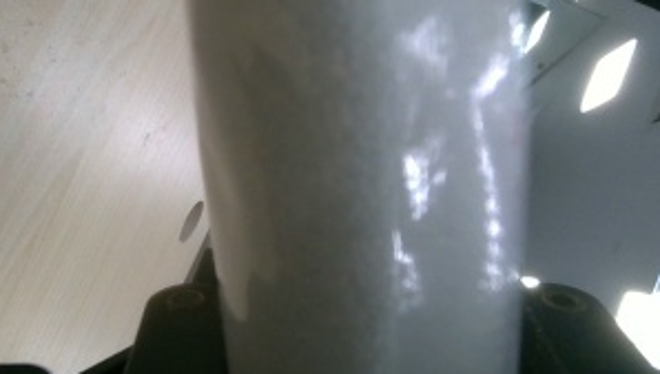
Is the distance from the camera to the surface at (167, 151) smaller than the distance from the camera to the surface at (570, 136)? Yes.
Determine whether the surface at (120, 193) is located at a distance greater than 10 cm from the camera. Yes.
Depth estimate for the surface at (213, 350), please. 6.7 cm.
